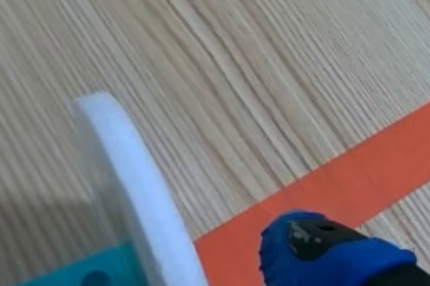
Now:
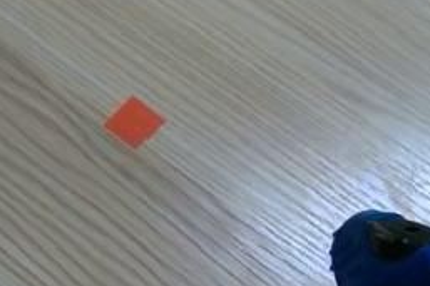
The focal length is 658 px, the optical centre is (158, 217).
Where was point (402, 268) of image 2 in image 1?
on the gripper
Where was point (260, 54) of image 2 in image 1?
out of view
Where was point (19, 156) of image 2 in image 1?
out of view
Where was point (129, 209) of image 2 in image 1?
out of view
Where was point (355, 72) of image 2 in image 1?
out of view
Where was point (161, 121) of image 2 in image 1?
out of view
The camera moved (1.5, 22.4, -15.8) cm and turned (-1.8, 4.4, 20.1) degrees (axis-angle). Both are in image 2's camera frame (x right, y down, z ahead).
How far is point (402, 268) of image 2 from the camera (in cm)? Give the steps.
Same point in image 1: it moves with the camera, so can't triangulate
Depth ≈ 9.9 cm
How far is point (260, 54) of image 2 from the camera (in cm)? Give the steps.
Same point in image 1: out of view, so can't triangulate
Depth ≈ 31.3 cm
